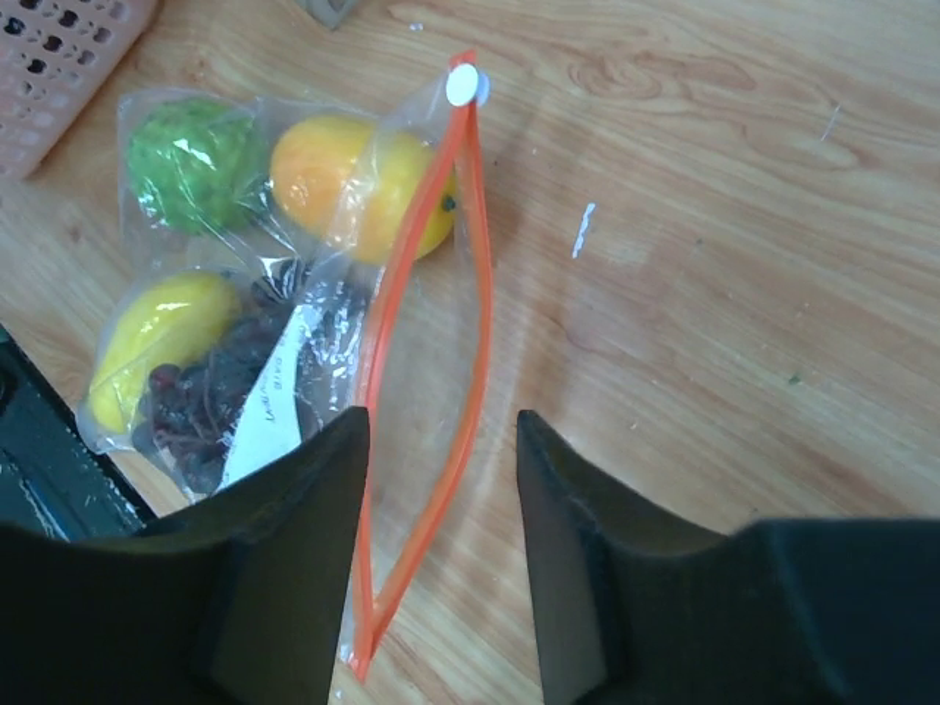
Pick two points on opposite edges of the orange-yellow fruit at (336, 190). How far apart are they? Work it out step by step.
Physical size ≈ 5.9 cm
Edges: (316, 235), (369, 120)
Size in the image = sqrt((369 - 316)^2 + (235 - 120)^2) = 127 px
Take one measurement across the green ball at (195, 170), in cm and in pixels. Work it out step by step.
Physical size ≈ 7.3 cm
Edges: (195, 97), (195, 232)
Size in the image = 232 - 97 = 135 px
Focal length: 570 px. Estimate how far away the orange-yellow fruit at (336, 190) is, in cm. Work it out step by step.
Depth = focal length * physical size / size in the image = 570 * 5.9 / 127 = 26.5 cm
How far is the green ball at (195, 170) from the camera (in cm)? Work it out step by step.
Depth = focal length * physical size / size in the image = 570 * 7.3 / 135 = 30.8 cm
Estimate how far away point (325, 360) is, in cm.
22.1
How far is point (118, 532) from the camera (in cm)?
40.6
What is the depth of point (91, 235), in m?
0.445
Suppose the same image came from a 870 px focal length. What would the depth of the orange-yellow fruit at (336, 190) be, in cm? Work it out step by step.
Depth = focal length * physical size / size in the image = 870 * 5.9 / 127 = 40.4 cm
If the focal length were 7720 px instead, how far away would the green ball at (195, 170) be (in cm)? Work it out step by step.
Depth = focal length * physical size / size in the image = 7720 * 7.3 / 135 = 417.5 cm
